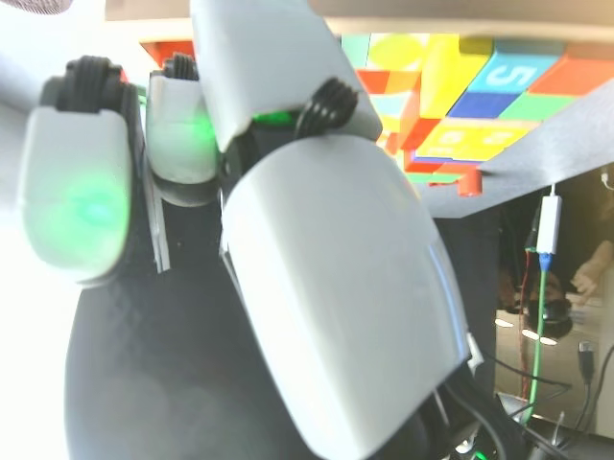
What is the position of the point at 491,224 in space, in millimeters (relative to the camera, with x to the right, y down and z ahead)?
(579, -71, 954)

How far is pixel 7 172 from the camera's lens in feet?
0.837

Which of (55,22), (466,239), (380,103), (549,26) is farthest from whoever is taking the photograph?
(466,239)

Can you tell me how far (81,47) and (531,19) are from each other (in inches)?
9.36

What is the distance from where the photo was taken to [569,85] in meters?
0.135

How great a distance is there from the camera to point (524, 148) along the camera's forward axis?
300mm

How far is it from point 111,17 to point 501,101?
188 mm

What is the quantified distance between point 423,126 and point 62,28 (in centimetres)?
22.0

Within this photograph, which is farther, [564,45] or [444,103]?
[444,103]

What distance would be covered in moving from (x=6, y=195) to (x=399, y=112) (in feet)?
1.129

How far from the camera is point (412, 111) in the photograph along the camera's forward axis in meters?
0.201

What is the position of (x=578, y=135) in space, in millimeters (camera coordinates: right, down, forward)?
(244, -101, 263)

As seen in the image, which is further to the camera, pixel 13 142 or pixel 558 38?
pixel 13 142

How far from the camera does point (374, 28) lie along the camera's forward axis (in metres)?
0.119

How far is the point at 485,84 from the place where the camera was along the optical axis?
0.465 feet

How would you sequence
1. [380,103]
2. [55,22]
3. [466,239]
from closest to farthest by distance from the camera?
1. [55,22]
2. [380,103]
3. [466,239]

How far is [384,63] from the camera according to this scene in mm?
177

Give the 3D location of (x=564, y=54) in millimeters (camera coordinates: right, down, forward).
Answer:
(105, -80, 118)

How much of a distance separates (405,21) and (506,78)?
0.058 meters

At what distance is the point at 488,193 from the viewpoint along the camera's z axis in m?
0.484

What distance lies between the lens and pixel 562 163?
33.4cm

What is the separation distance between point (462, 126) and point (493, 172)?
0.794ft
